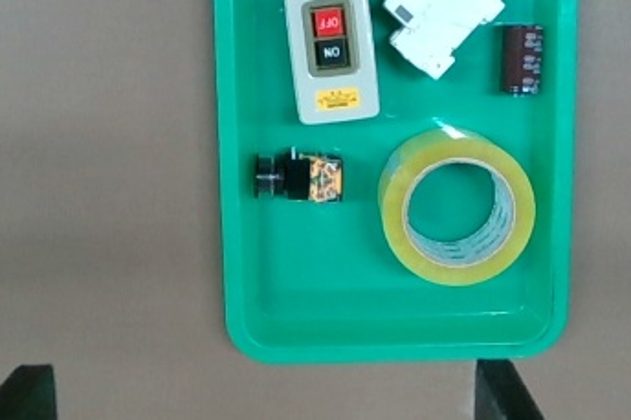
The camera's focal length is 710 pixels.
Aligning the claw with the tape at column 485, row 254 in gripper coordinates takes 136 mm right and 78 mm down.
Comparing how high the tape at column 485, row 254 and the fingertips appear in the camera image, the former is higher.
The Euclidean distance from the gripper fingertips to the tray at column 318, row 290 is 417 mm.
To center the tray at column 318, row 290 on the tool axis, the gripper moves 13 mm right and 121 mm down.
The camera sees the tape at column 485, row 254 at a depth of 526 mm.
